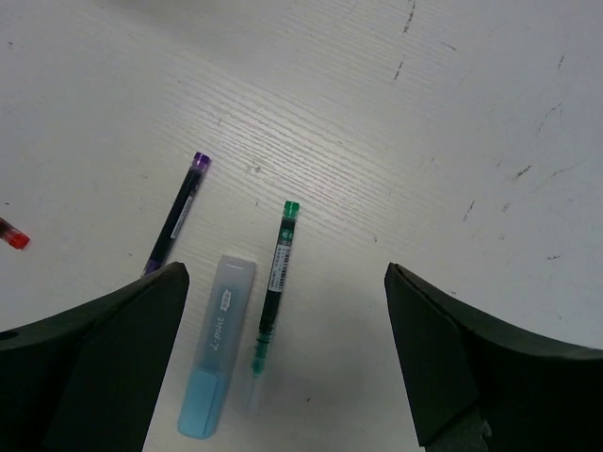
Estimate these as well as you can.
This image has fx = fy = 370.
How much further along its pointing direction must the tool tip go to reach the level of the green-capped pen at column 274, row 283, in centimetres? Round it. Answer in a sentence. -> Depth-wise, along the approach, the green-capped pen at column 274, row 283 lies in front of the fingers by 4 centimetres.
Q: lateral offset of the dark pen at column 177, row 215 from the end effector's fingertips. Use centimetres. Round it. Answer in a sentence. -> For the fingers to line up with the dark pen at column 177, row 215, the hand should shift 8 centimetres left.
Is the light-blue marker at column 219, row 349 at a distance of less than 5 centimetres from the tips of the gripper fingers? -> no
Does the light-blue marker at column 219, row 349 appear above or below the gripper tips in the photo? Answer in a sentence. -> In the photo, the light-blue marker at column 219, row 349 is below the gripper tips.
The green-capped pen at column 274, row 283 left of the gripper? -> yes
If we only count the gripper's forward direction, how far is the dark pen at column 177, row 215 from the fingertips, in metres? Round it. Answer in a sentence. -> Counting only the direction the gripper points, the dark pen at column 177, row 215 is ahead of the jaw tips by 0.08 metres.
